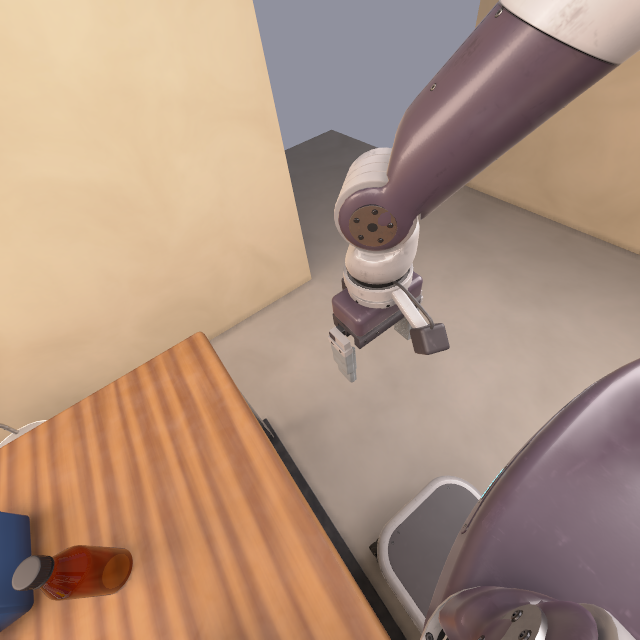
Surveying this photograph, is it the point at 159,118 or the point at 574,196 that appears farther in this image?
the point at 574,196

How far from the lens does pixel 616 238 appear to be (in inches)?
74.67

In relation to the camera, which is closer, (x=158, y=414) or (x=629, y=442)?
(x=629, y=442)

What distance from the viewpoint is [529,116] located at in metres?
0.16

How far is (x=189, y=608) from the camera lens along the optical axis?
1.630 feet

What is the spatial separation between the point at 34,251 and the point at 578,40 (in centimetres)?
151.4

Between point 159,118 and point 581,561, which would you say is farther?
point 159,118

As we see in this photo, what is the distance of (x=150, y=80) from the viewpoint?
102.8cm

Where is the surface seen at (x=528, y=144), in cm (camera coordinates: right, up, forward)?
(136.1, 114.6, 201.2)

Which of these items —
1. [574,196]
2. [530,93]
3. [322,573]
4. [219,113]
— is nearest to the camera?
[530,93]

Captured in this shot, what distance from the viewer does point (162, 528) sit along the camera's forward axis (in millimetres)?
573

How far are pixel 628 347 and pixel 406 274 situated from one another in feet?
6.11

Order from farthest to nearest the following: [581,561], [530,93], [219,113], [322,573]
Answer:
1. [219,113]
2. [322,573]
3. [581,561]
4. [530,93]

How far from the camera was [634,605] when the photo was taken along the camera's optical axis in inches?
8.73

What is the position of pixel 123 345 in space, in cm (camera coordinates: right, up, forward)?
(-98.9, -12.8, 155.1)

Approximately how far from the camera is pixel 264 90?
1.25 meters

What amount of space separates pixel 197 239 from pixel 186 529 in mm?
1215

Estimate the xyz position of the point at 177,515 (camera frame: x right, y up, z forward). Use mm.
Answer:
(-269, -370, 583)

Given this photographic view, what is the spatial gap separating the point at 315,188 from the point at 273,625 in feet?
9.51

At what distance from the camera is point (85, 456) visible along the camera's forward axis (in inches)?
26.75

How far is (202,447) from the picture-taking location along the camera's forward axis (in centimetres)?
65.7

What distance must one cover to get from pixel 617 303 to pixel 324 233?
1827mm

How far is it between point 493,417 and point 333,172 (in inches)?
99.82
